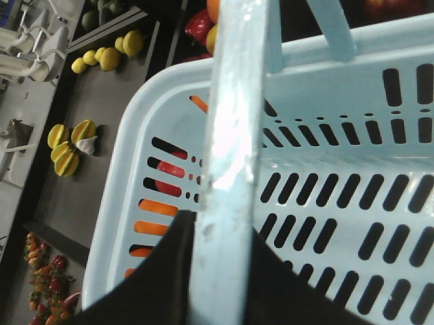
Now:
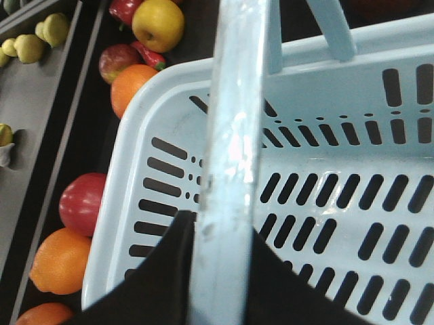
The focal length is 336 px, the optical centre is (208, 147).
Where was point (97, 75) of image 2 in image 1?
hidden
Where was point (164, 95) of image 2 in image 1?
moved
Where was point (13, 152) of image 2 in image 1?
[97, 142]
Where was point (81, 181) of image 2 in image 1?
hidden
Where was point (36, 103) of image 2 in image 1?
[116, 103]
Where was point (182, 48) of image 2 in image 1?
hidden
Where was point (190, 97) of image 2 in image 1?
moved
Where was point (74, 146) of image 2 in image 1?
hidden
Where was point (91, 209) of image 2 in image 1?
hidden
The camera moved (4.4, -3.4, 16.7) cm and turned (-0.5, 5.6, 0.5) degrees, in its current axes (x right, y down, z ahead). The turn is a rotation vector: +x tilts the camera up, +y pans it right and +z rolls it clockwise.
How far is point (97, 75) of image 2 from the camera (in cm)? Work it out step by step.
In image 1: hidden, so can't triangulate
Estimated depth ≈ 60.9 cm
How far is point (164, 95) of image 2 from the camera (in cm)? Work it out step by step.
In image 1: it moved, so can't triangulate
Estimated depth ≈ 24.5 cm
